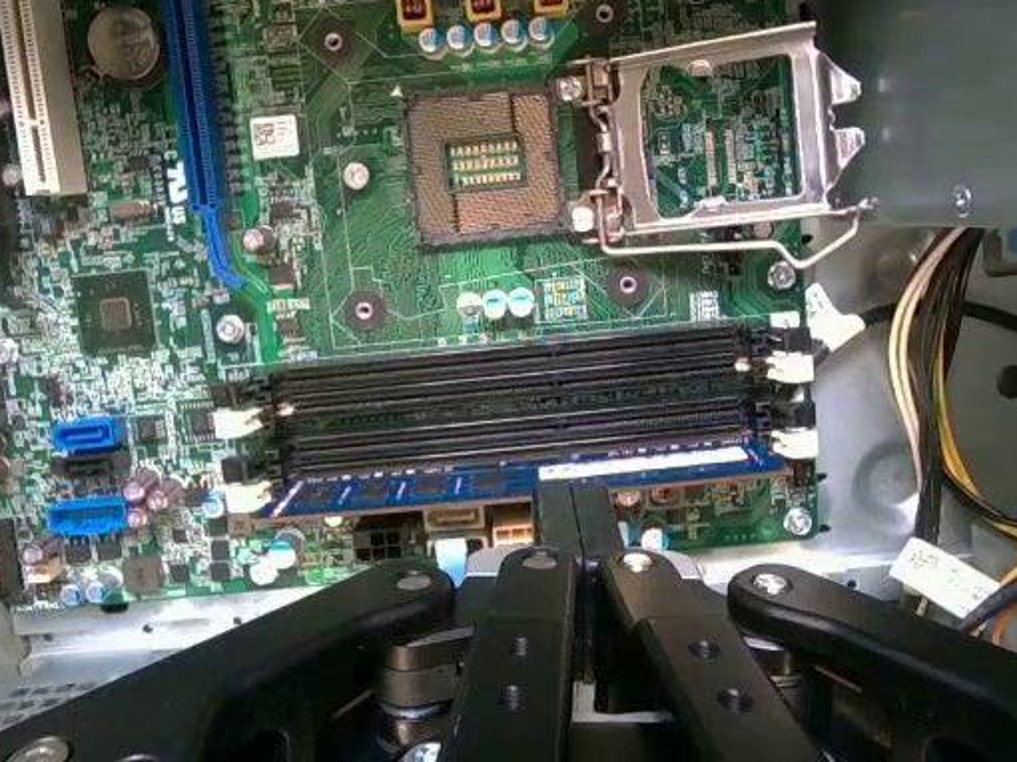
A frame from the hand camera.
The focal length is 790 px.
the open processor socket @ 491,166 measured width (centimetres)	4
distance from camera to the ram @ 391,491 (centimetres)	21
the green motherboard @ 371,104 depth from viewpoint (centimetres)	22
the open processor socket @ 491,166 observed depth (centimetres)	22
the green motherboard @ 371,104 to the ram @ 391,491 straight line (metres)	0.11
